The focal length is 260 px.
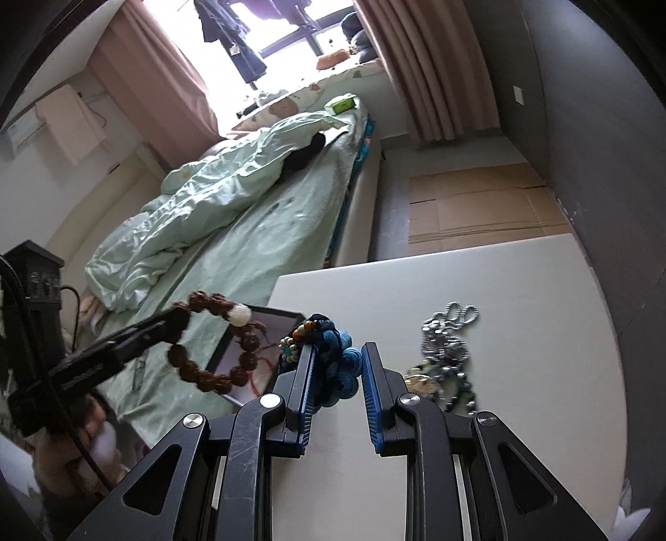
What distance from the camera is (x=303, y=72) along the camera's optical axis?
5.506 feet

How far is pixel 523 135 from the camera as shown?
85.8 centimetres

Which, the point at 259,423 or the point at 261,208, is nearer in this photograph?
the point at 259,423

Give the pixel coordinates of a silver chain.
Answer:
(450, 337)

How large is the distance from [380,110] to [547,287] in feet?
5.184

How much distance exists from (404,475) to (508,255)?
25.3cm

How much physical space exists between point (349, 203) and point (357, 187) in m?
0.106

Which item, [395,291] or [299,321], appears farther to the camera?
[395,291]

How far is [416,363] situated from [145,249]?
100.4 centimetres

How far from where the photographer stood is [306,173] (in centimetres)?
68.7

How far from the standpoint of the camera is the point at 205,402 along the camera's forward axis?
0.306 meters

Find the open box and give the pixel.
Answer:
[271,333]

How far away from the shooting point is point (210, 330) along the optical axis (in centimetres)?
40.1

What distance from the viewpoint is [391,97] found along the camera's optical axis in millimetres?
1232

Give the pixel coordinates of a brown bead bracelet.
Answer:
[208, 346]

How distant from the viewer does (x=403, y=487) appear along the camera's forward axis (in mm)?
160

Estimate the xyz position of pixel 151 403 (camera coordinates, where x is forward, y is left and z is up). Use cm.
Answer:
(36.1, 35.5, -22.4)

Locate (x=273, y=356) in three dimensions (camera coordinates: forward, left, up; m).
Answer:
(0.284, 0.073, -0.081)

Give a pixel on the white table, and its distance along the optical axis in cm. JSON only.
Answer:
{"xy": [520, 291], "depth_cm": 21.6}

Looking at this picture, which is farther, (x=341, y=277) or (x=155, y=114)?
(x=155, y=114)

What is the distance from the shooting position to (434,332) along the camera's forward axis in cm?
23.6
